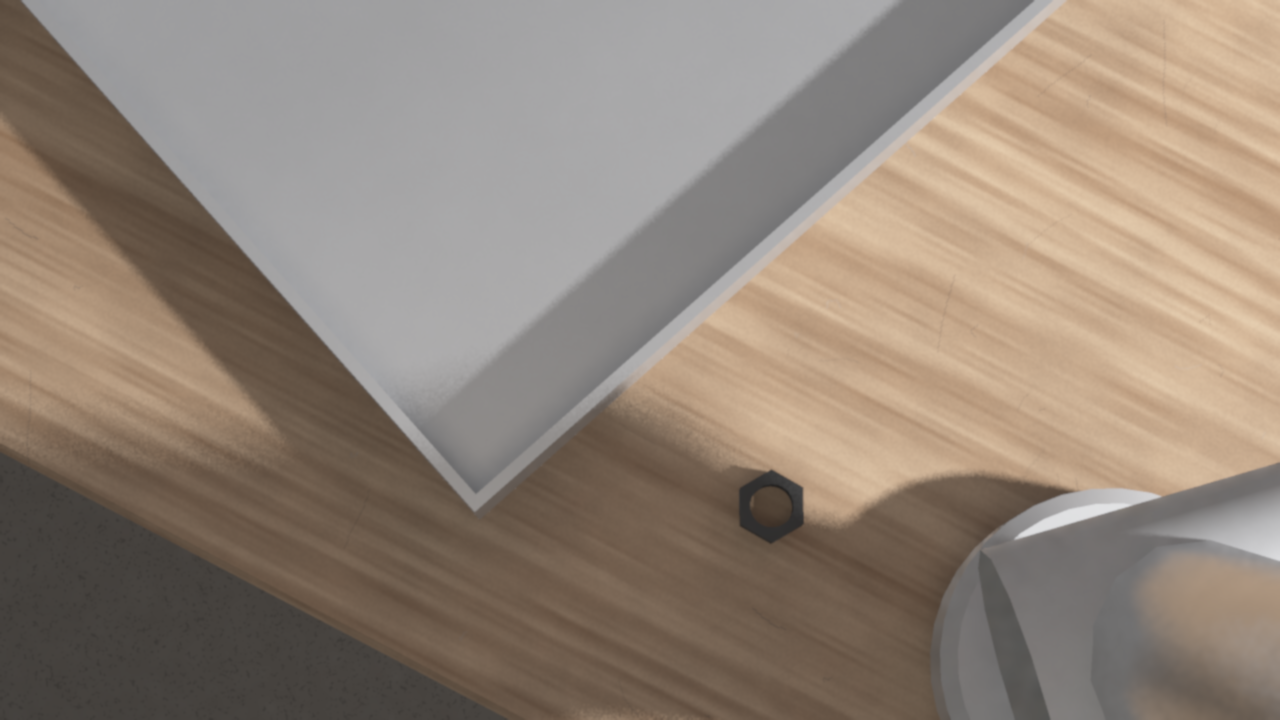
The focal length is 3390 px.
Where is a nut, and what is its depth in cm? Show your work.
Position in the image: (788, 489)
Endpoints: (771, 469), (771, 543)
Size in the image = 543 - 469 = 74 px
Real size ≈ 1.9 cm
Depth = focal length × real size / size in the image = 3390 × 1.9 / 74 = 87.0 cm
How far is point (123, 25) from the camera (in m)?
0.875
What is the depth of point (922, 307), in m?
0.870
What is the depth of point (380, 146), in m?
0.872
